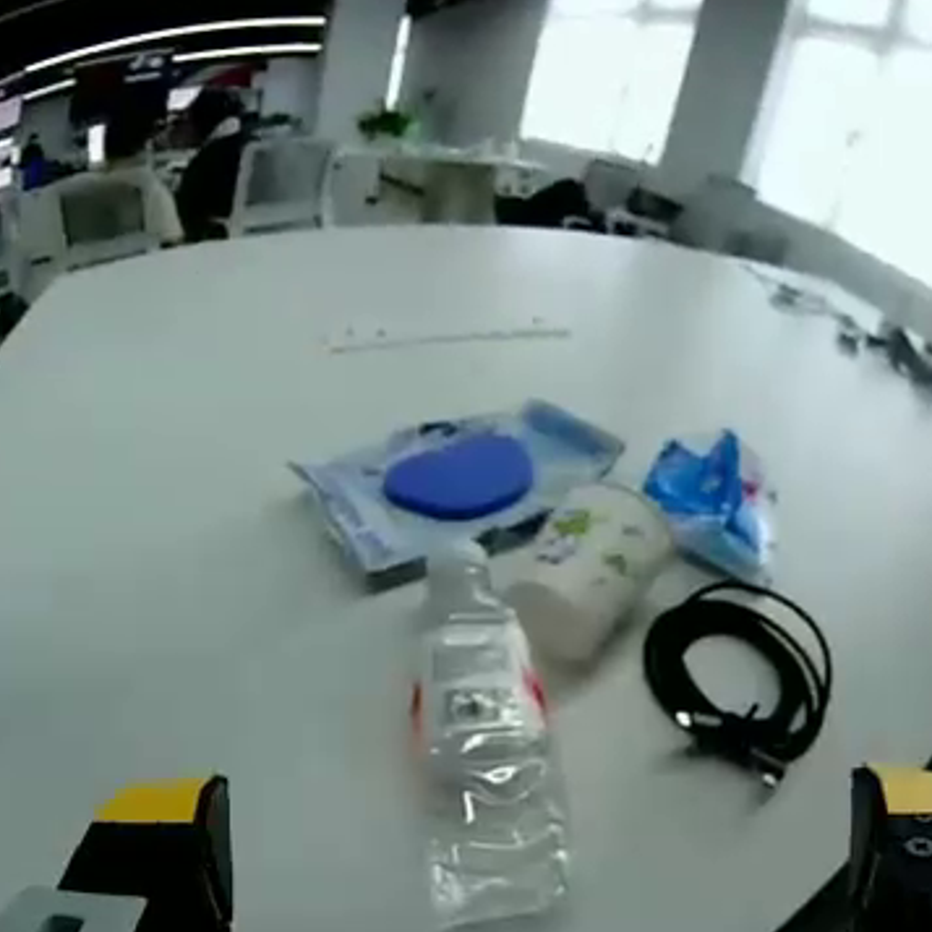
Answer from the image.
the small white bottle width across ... 4.8 cm
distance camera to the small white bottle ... 19.0 cm
